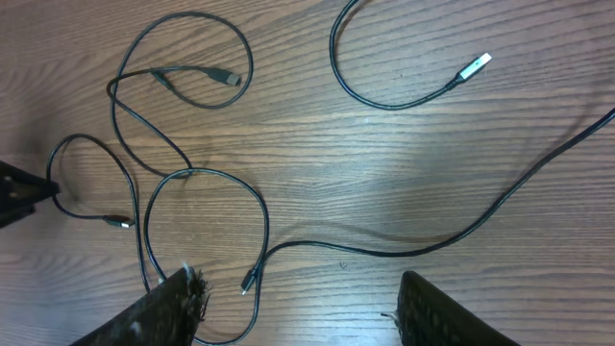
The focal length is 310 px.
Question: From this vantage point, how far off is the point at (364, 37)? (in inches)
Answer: 12.5 in

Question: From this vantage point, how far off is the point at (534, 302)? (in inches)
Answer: 11.6 in

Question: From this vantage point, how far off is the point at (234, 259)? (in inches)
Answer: 15.2 in

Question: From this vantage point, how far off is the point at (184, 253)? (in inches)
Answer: 16.0 in

